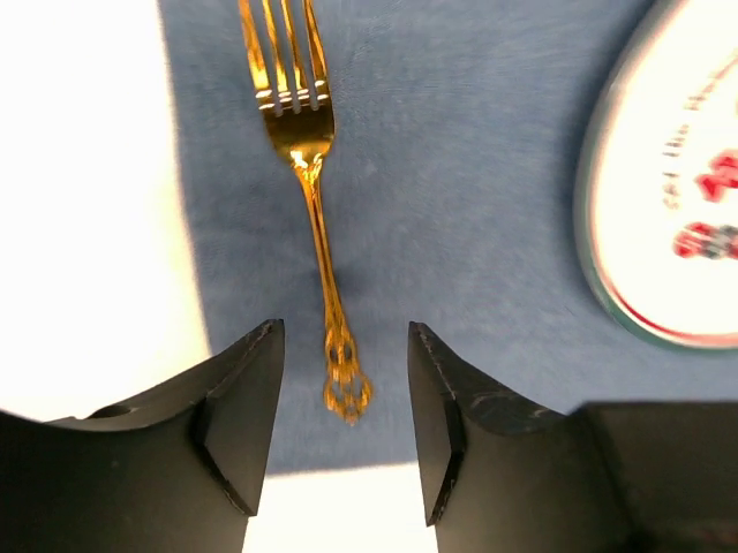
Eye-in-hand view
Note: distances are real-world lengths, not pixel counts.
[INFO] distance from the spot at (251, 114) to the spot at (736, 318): 264 mm.
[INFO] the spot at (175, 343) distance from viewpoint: 220 mm.
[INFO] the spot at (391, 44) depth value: 165 mm.
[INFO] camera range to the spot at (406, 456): 273 mm.
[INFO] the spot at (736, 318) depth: 238 mm.
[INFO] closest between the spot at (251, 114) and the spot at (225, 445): The spot at (225, 445).
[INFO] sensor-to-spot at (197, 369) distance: 100 mm.
